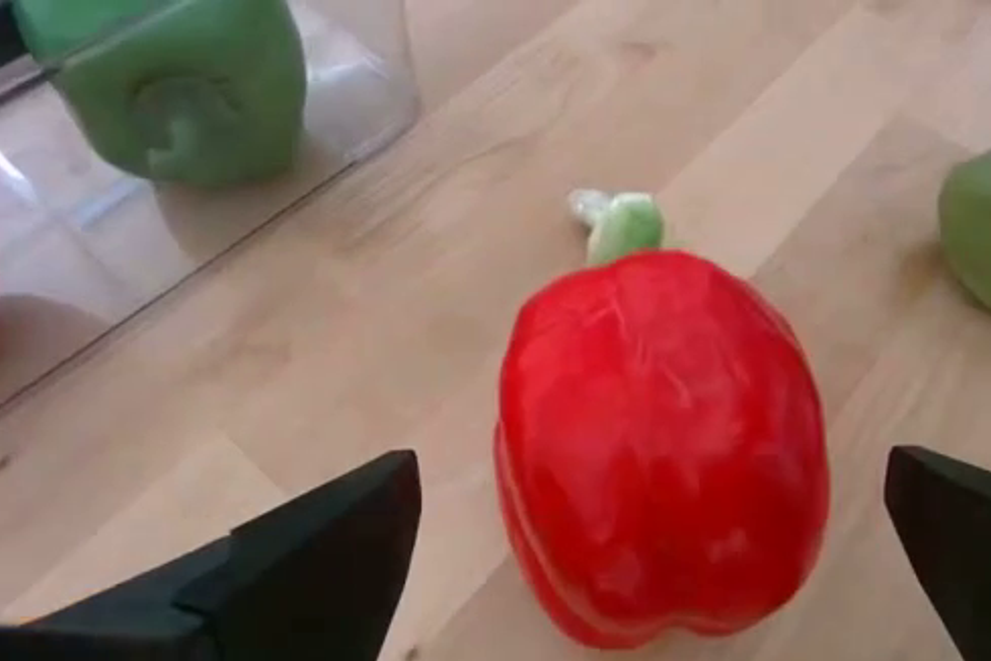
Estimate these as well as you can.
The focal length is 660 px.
What does the red pepper located at x=661, y=453 measure across, in cm? A rough figure will do. Say it as you would aloud.
seven centimetres

please estimate depth for the red pepper located at x=661, y=453
Measure in cm. A rough figure will do. Say it as you would aloud.
twelve centimetres

